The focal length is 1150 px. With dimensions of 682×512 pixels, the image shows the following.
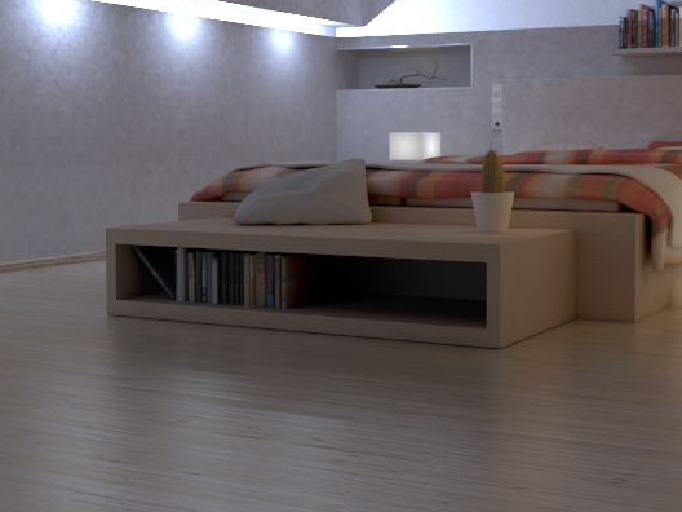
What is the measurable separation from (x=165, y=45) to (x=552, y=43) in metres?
2.36

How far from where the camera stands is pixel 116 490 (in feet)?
6.79

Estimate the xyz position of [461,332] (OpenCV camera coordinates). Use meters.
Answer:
(0.36, 0.23, 3.38)

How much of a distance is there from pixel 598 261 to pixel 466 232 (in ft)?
1.52

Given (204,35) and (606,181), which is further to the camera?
(204,35)

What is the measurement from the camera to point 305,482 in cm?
208

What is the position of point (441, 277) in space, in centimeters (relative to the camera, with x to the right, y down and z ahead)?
(35, 7, 402)

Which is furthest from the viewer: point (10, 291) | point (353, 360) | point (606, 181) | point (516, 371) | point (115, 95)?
point (115, 95)

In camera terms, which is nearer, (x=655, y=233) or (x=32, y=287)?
(x=655, y=233)

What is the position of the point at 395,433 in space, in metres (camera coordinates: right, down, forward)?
(0.12, 0.37, 2.40)

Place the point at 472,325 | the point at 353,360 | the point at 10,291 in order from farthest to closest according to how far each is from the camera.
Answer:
the point at 10,291
the point at 472,325
the point at 353,360

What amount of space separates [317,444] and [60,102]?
3.78 metres

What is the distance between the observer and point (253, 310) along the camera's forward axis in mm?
3775

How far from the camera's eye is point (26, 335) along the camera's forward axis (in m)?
3.71

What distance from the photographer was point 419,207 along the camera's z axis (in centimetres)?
426

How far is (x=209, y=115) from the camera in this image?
6.68 meters

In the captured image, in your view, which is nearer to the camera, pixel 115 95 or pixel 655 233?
pixel 655 233

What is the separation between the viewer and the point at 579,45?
22.6 feet

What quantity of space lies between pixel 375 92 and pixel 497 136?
95 centimetres

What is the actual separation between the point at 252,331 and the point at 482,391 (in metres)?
1.12

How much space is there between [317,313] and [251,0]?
3.35m

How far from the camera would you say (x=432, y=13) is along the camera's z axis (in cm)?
739

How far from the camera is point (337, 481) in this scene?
208 cm
